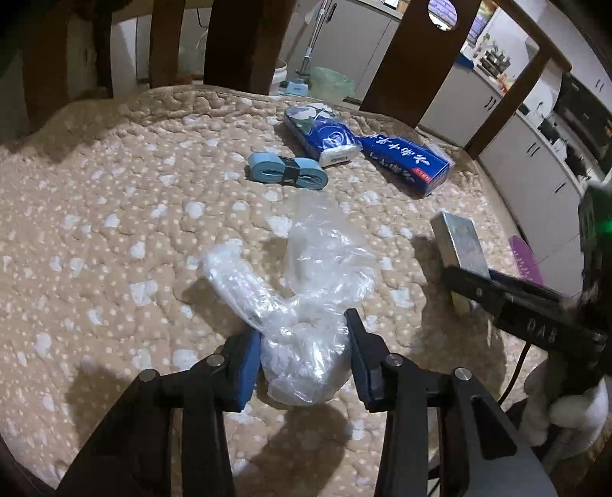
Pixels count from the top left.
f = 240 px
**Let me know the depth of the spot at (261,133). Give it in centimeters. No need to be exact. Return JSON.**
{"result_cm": 22}

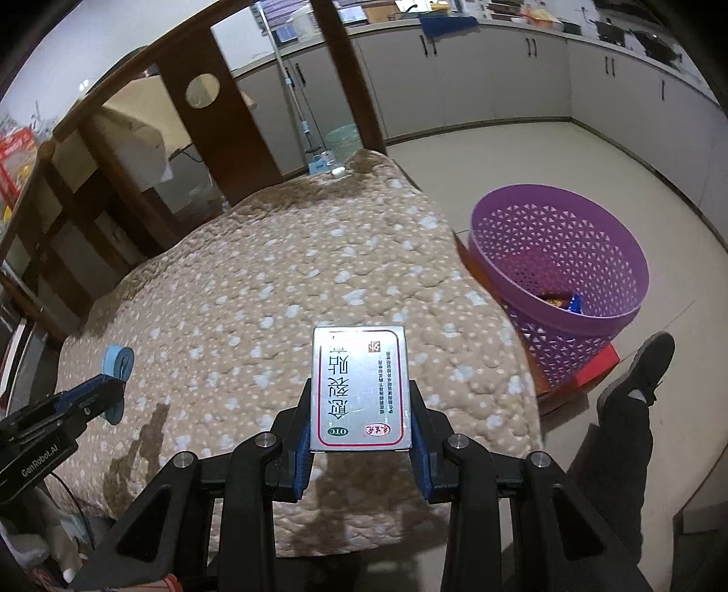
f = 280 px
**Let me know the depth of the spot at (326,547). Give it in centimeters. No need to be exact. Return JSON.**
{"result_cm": 15}

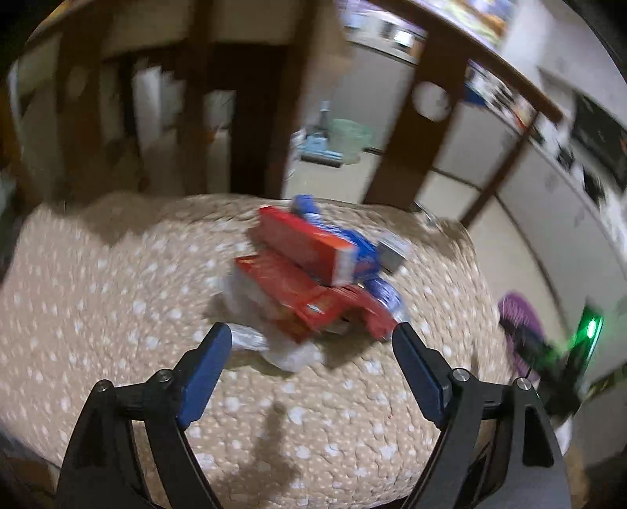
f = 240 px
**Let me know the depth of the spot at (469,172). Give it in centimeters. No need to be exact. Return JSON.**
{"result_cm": 167}

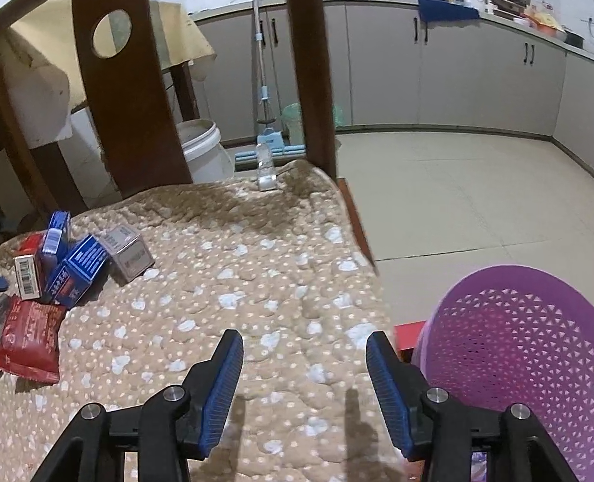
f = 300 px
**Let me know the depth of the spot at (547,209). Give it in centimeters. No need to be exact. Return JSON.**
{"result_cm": 91}

